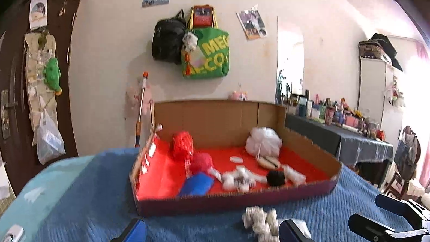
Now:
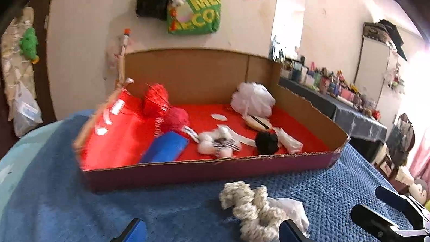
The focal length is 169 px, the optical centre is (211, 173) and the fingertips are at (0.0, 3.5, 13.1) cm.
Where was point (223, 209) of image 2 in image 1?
[245, 228]
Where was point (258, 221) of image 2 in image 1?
[270, 234]
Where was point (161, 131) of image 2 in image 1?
[190, 172]
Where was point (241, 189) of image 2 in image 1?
[257, 212]
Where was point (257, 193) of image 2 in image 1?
[269, 214]
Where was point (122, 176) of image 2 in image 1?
[167, 205]
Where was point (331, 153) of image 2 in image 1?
[328, 181]
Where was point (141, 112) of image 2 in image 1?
[171, 155]
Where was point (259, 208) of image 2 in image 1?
[271, 225]
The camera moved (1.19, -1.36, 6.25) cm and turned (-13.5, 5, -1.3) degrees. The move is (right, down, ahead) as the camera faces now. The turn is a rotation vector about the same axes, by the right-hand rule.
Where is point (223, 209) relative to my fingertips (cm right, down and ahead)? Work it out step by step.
Match in image 1: (245, 228)
Lens distortion: too large to triangulate
Depth by eye ~ 16.2 cm
Right of the camera = (x - centre x) * depth / focal length = (223 - 211) * 16.2 / 169 = 1.2 cm
Down from the camera = (y - centre y) * depth / focal length = (209 - 173) * 16.2 / 169 = 3.5 cm
Offset = (right, down, depth) - fingertips = (1.2, 3.5, 16.2) - (0.0, 3.5, 13.1) = (1.2, 0.0, 3.1) cm
Between the fingers? no
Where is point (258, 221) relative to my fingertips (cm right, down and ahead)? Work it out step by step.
Match in image 1: (270, 234)
Lens distortion: too large to triangulate
Depth by eye ~ 13.8 cm
Right of the camera ~ 4.1 cm
Down from the camera ~ 4.1 cm
Offset = (right, down, depth) - fingertips = (4.1, 4.1, 13.8) - (0.0, 3.5, 13.1) = (4.1, 0.6, 0.7) cm
Between the fingers? maybe
